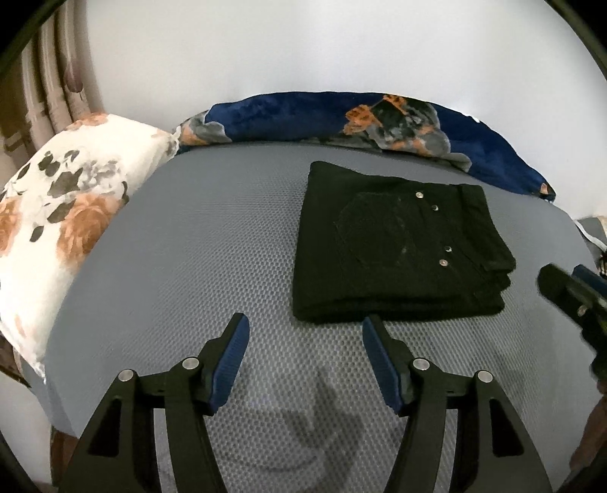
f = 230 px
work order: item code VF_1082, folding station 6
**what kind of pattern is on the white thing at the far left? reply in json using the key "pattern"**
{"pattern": "floral"}

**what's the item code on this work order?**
the item code is VF_1082.

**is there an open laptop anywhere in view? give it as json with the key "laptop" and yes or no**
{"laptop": "no"}

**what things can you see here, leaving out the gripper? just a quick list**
pillow, mattress, folded black clothing, blue floral fabric

**Say how much deeper the spot at pixel (134, 185) sits than the spot at pixel (386, 388).**
Around 31.2 centimetres deeper.

**Determine the distance from the blue patterned blanket located at (341, 117) to the spot at pixel (294, 133).**
About 10.3 centimetres apart.

